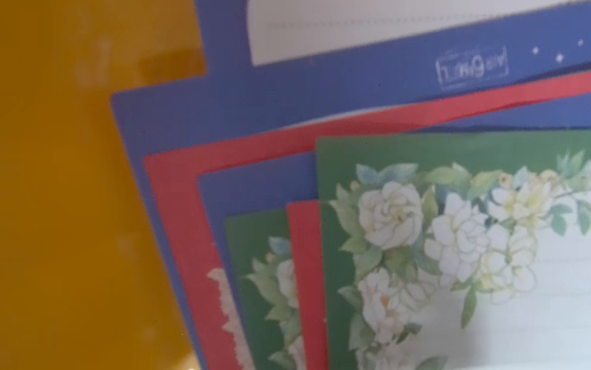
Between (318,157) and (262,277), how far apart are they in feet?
0.109

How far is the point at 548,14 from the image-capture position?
78mm

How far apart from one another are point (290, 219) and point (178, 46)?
4.5 cm

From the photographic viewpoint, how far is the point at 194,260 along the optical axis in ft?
0.363

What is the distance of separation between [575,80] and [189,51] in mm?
90

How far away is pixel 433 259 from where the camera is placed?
0.321ft

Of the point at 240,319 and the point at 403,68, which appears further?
the point at 240,319

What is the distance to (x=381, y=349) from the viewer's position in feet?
0.347

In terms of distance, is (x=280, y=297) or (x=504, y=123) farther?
(x=280, y=297)

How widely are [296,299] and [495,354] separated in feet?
0.186

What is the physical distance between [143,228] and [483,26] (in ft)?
0.313

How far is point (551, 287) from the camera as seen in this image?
0.092 meters

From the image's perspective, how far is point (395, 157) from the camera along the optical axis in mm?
94

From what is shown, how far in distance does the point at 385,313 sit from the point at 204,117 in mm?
64

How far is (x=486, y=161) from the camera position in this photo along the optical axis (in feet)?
0.292

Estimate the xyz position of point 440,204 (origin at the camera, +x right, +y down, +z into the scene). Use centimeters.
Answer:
(3.6, 0.5, 9.4)

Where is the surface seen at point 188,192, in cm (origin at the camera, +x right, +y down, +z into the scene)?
(-2.4, 0.2, 10.6)

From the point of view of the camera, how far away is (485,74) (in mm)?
84

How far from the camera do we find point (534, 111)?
84mm

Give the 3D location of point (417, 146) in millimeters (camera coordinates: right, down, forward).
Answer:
(29, -9, 92)
